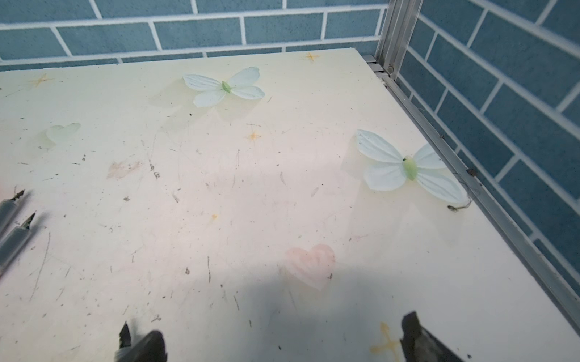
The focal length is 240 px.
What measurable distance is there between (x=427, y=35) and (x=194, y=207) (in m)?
0.392

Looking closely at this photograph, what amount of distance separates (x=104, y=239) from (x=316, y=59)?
1.152 feet

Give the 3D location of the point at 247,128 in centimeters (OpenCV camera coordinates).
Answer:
(-4.8, -5.3, 27.5)

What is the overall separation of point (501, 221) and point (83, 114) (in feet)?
1.562

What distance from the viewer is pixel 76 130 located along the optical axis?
0.264 m

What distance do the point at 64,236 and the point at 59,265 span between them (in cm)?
2.4

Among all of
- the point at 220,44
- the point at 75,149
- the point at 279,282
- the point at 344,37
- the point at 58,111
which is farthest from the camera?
the point at 344,37

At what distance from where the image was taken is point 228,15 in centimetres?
36.5

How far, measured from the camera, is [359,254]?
0.596ft

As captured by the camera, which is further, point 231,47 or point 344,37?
point 344,37

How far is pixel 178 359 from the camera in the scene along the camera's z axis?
13.3cm

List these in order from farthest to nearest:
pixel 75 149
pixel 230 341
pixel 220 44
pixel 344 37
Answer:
pixel 344 37 > pixel 220 44 > pixel 75 149 > pixel 230 341

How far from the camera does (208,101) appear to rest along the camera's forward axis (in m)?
0.308

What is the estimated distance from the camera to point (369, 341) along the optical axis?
0.144 metres

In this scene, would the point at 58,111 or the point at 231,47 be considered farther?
the point at 231,47

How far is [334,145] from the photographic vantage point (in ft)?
0.859

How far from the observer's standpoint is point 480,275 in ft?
0.576

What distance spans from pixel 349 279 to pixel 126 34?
418 millimetres

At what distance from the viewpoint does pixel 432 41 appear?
14.46 inches

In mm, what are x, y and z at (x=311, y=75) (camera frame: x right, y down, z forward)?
(29, -136, 357)

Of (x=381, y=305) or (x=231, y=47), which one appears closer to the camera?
(x=381, y=305)

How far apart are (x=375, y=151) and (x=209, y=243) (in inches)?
7.19

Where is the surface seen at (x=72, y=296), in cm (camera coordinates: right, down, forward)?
(-14.5, 7.2, 15.3)
